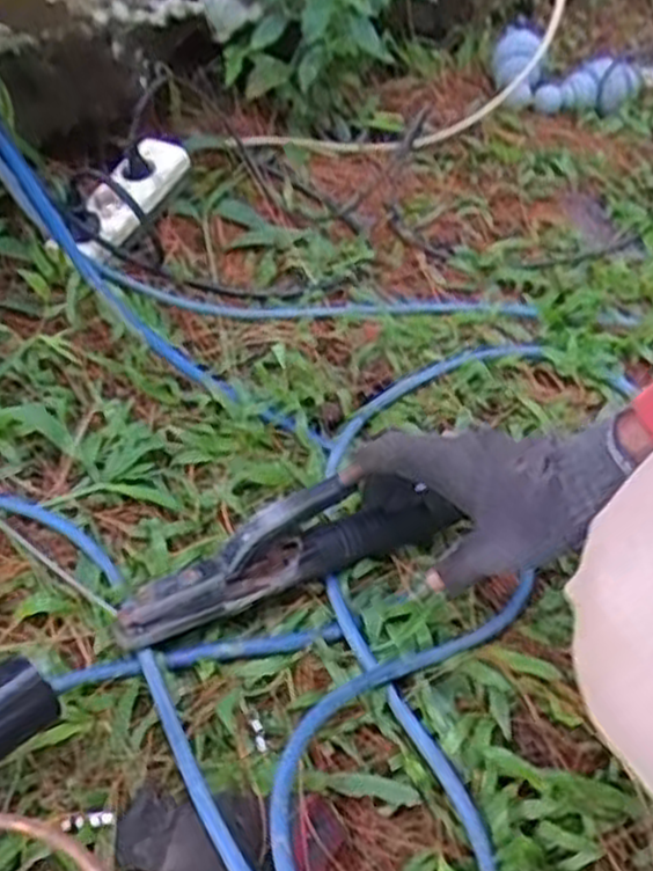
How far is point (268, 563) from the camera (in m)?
0.62
